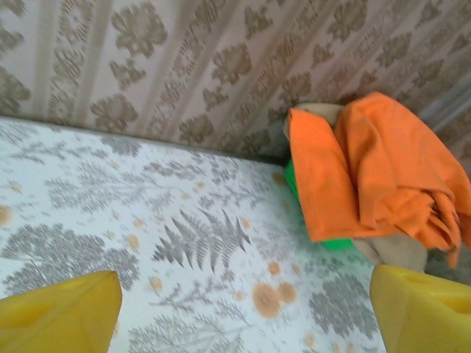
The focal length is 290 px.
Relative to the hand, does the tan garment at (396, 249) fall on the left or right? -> right
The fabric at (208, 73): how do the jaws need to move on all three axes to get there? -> 4.8 cm left; 2.3 cm up; 39.4 cm forward
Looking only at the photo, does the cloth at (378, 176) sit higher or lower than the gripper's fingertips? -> higher
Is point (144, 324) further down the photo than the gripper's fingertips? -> yes
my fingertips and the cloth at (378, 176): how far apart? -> 39.5 cm
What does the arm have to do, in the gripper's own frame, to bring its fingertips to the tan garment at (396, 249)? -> 23.6 cm right; 21.5 cm down; 27.0 cm forward
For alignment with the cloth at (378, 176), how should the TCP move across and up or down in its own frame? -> 20.7 cm right; 11.4 cm down
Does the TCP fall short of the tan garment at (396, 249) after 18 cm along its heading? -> yes
